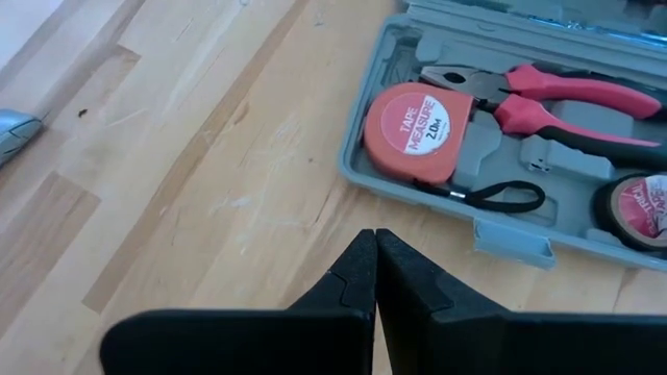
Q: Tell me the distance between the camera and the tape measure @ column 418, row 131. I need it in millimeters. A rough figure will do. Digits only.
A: 200
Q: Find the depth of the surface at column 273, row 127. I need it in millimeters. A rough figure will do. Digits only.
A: 233
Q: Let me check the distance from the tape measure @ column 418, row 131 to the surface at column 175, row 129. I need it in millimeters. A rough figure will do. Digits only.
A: 165
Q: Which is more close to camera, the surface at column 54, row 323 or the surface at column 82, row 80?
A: surface at column 54, row 323
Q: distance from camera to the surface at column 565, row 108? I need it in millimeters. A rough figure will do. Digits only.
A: 212
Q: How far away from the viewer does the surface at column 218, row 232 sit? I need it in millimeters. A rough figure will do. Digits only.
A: 214
